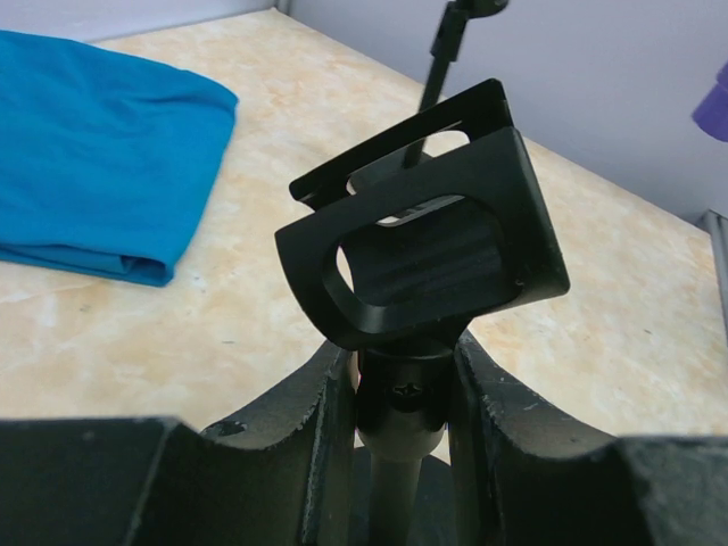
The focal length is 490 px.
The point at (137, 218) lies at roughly 13.1 inches from the camera.
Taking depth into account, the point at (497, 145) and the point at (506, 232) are 0.5 inches apart.
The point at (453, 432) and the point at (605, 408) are 11.5 inches apart.
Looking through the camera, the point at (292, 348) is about 12.5 inches away.
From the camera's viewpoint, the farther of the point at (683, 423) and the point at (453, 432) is the point at (683, 423).
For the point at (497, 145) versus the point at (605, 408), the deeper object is the point at (605, 408).
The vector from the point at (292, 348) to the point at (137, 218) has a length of 5.2 inches.
